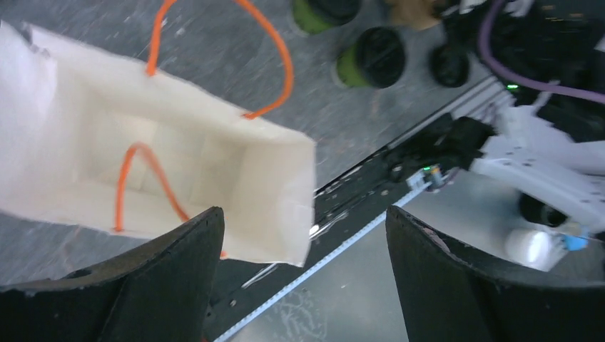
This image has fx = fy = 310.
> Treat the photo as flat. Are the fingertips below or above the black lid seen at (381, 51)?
Below
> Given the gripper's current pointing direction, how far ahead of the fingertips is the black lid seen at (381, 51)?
34cm
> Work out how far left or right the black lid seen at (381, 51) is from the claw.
Right by 11cm
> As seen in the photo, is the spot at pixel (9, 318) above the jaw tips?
No
